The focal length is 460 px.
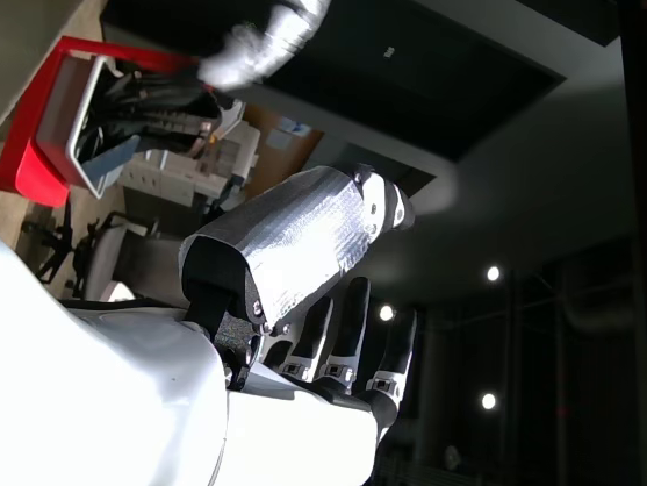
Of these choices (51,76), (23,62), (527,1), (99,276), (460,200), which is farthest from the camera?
(460,200)

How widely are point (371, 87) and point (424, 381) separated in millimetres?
3435

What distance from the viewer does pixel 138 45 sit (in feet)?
10.31

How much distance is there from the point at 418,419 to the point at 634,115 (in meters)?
4.92

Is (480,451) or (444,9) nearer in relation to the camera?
(444,9)

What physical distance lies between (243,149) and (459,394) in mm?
3222

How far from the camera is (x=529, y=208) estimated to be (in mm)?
3449

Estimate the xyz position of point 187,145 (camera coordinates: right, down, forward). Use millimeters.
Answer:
(-440, -314, 1480)

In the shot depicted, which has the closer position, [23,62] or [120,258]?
[23,62]

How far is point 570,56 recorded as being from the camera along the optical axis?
7.217 feet

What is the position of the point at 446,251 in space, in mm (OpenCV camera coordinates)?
(1179, 85, 4382)

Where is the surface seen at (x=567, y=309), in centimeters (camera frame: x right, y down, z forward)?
(197.3, 54.1, 366.5)

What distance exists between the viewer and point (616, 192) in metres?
2.98

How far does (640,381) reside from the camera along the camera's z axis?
2920mm

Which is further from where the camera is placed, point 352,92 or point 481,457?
point 481,457

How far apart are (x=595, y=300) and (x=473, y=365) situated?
1.45 meters

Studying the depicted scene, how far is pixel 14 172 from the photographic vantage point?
1116 millimetres

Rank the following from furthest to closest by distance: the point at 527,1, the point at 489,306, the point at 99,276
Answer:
the point at 489,306
the point at 99,276
the point at 527,1

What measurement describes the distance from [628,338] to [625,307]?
22.6 centimetres

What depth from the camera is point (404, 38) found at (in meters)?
2.61

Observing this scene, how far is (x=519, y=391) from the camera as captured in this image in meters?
3.86

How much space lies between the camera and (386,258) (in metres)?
4.89

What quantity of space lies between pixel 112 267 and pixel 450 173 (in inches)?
97.53
